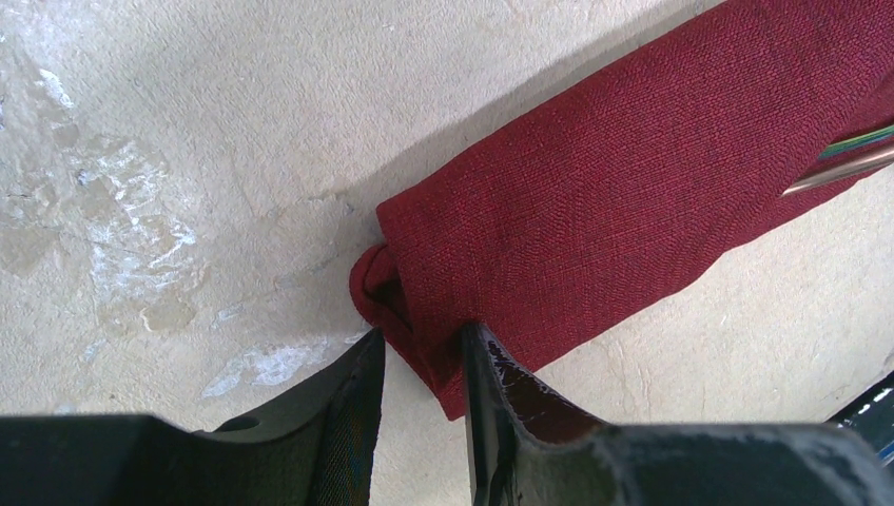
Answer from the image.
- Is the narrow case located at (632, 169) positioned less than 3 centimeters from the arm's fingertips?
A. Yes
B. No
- B
